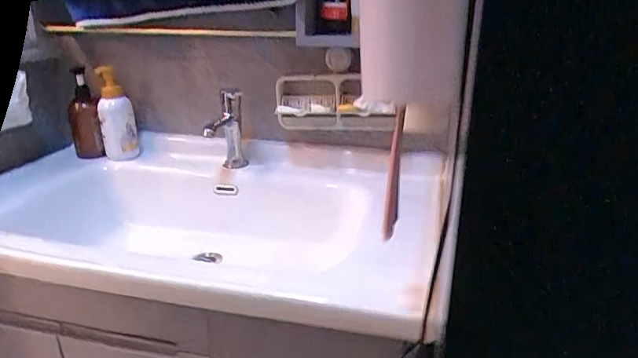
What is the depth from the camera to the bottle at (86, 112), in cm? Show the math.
Edges: (78, 66), (89, 158)
Physical size across the line of sight ≈ 22.1 cm
Apparent size = √((89 - 78)² + (158 - 66)²) = 93 px
Focal length ≈ 470 px
Depth = focal length × physical size / apparent size = 470 × 22.1 / 93 = 111.7 cm
